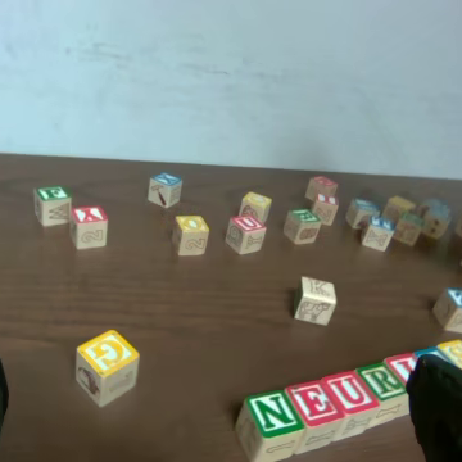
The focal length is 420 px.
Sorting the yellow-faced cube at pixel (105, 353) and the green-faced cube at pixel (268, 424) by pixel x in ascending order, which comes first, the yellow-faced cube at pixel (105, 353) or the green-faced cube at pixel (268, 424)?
The yellow-faced cube.
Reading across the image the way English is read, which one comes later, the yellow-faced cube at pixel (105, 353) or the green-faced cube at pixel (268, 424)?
The green-faced cube.
